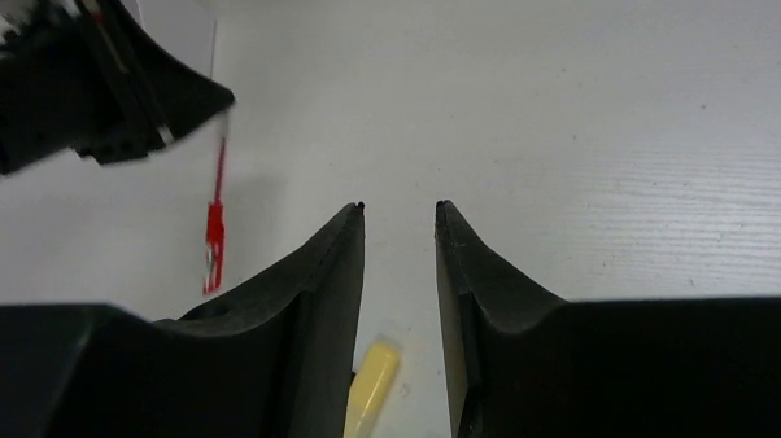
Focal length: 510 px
From the viewpoint of this photo, the yellow highlighter at 372,381 is 34.0cm away.
Horizontally, the yellow highlighter at 372,381 is offset from the gripper to the left.
